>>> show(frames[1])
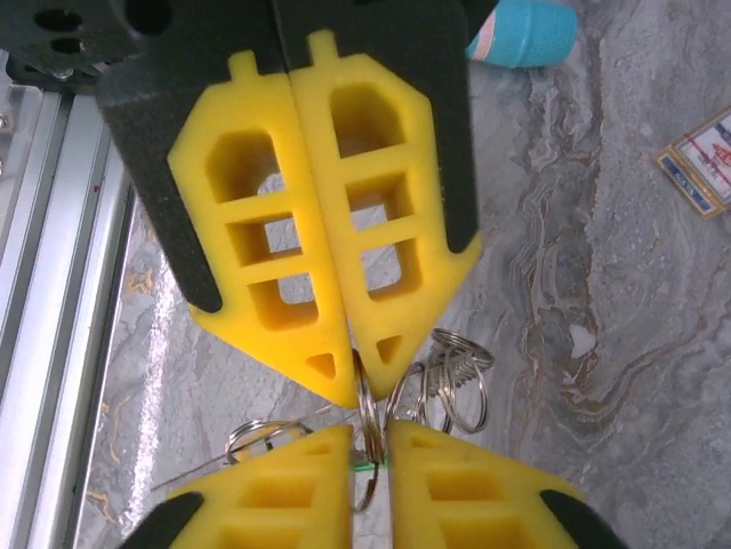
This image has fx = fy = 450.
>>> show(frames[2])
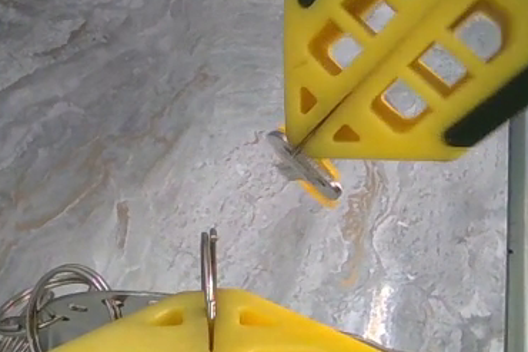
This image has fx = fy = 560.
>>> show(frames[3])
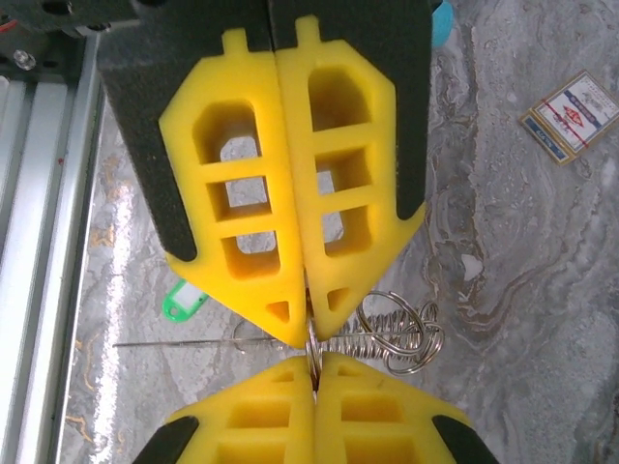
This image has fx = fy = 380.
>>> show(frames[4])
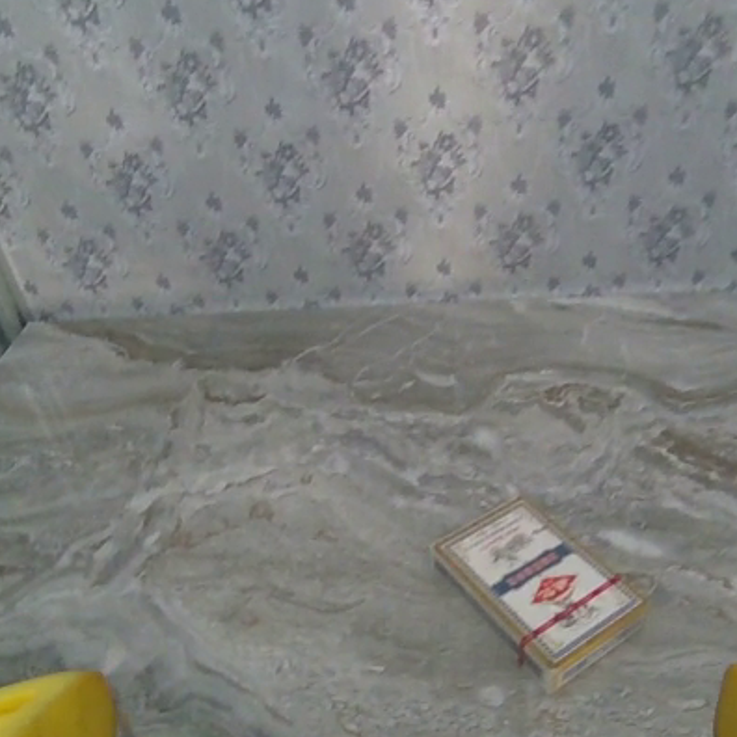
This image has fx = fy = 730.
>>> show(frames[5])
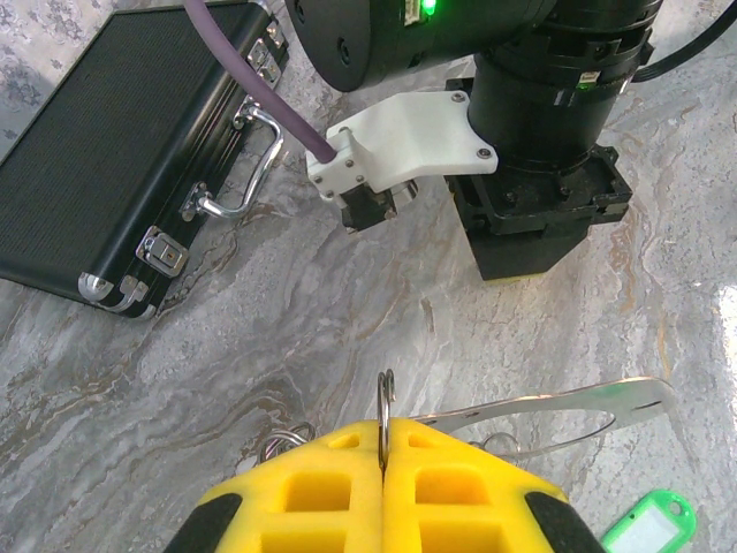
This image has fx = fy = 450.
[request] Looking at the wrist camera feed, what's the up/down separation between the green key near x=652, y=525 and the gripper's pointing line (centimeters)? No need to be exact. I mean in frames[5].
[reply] down by 12
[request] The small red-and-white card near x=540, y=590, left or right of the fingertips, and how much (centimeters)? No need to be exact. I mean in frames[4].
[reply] right by 6
